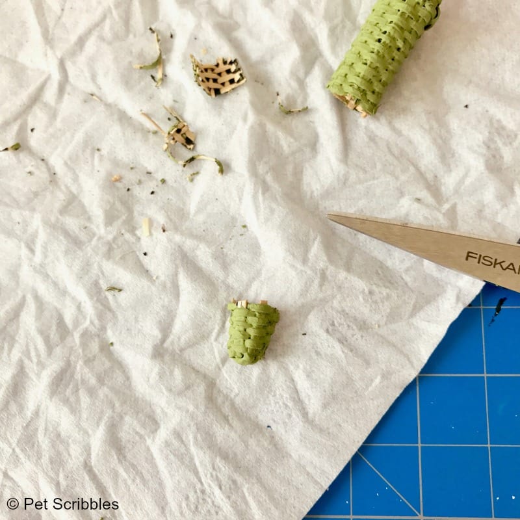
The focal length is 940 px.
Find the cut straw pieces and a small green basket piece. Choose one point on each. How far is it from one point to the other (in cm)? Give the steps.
Cut straw pieces: pixel (218, 75), depth ≈ 35.1 cm
Small green basket piece: pixel (250, 330), depth ≈ 33.5 cm
Gap in the image plane ≈ 9.5 cm
Depth gap = 35.1 − 33.5 = 1.6 cm
Total distance = √(gap in the image plane² + depth gap²) = √(9.5² + 1.6²) = 9.6 cm
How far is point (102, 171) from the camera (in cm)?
35.1
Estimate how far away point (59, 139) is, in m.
0.353
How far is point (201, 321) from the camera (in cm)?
34.8
